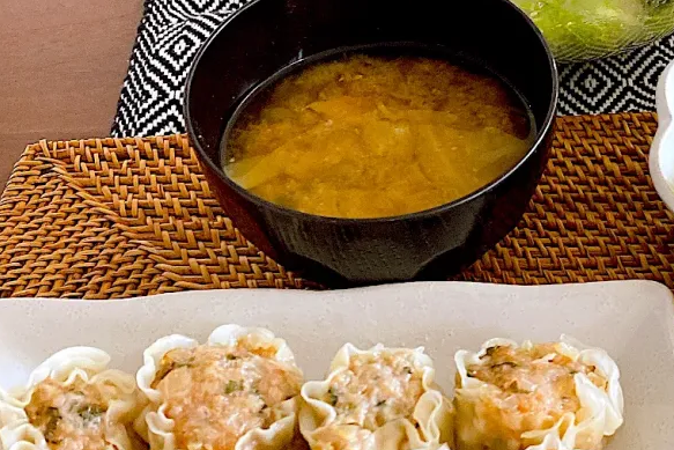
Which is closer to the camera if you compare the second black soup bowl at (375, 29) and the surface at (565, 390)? the surface at (565, 390)
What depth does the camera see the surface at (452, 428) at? 43.1 centimeters
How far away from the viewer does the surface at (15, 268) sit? 48.9 centimeters
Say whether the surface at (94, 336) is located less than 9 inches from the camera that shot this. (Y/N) N
